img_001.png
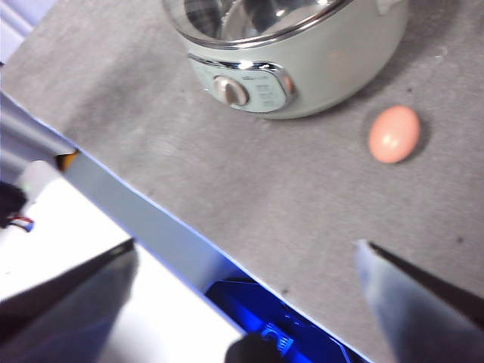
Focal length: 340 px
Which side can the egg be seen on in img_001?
right
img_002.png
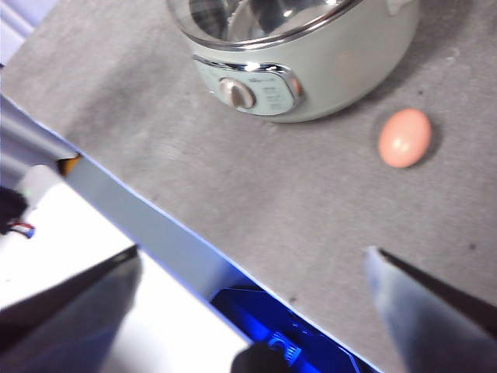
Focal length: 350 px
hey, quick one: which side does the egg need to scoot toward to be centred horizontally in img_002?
left
